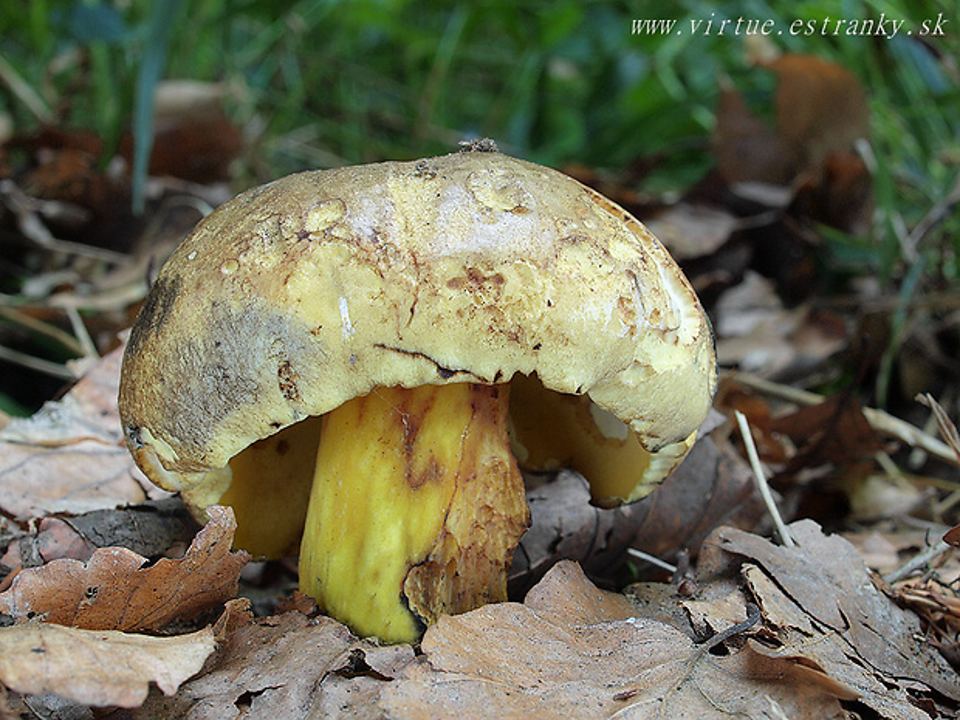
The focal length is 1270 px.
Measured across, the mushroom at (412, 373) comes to 4 inches.
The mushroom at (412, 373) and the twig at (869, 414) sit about 6 inches from each other.
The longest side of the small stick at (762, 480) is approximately 1 inch.
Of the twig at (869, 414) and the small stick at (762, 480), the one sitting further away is the twig.
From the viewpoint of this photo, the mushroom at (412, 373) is 7 inches away.
